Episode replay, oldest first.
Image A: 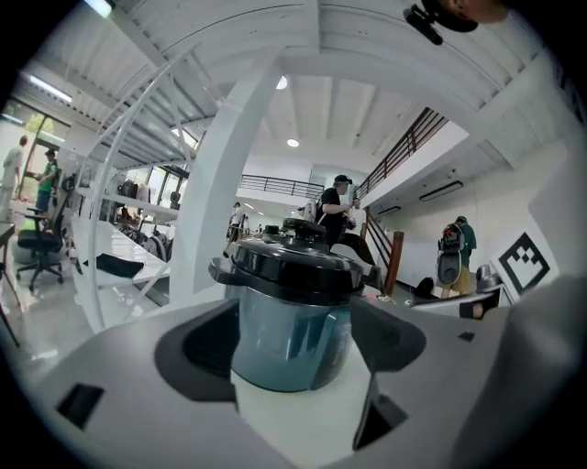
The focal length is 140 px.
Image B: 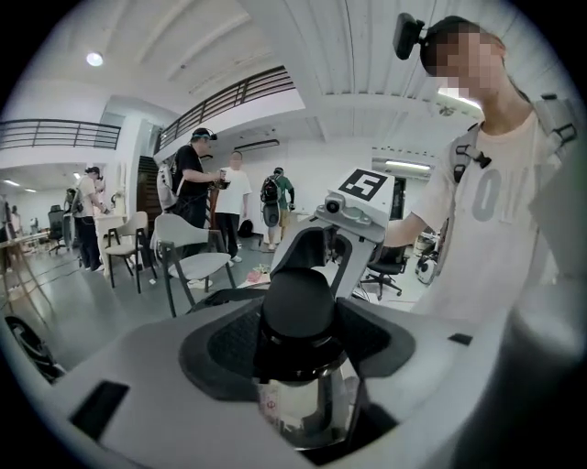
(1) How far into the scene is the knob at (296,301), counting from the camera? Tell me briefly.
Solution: Depth: 3.8in.
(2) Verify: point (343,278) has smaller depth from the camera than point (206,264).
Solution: yep
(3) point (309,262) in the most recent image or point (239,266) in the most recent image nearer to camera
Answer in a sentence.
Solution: It's point (309,262) in the most recent image.
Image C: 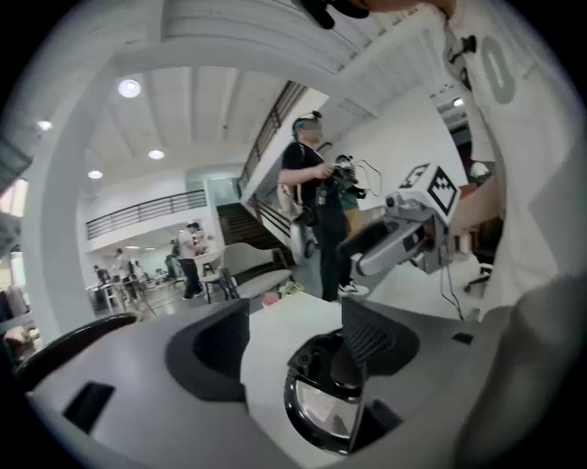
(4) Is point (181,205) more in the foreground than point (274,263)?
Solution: nope
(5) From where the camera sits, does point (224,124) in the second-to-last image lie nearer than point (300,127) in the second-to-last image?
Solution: yep
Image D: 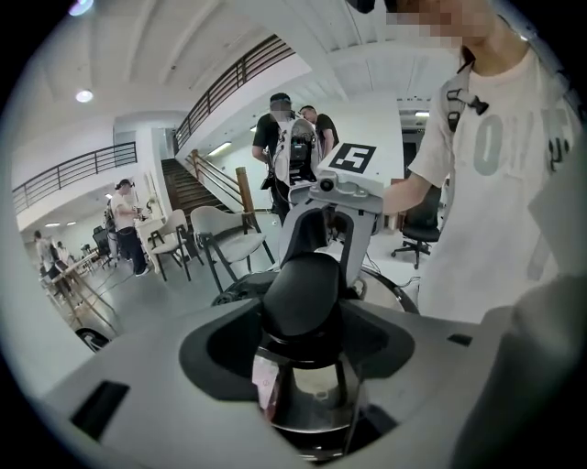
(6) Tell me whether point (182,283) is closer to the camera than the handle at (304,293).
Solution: nope
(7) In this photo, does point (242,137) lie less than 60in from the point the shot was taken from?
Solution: nope
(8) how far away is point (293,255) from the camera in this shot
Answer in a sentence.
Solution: The camera is 6.1in from point (293,255).
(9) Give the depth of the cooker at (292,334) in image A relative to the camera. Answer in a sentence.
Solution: The cooker at (292,334) in image A sits about 5.4in away.
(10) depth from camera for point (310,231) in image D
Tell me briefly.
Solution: Around 7.5in.
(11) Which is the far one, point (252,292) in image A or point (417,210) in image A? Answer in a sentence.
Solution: It's point (417,210) in image A.
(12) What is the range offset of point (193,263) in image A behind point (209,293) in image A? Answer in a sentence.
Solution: My estimate is 8.1in.
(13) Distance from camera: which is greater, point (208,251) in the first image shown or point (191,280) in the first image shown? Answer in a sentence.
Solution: Point (208,251) in the first image shown is farther.
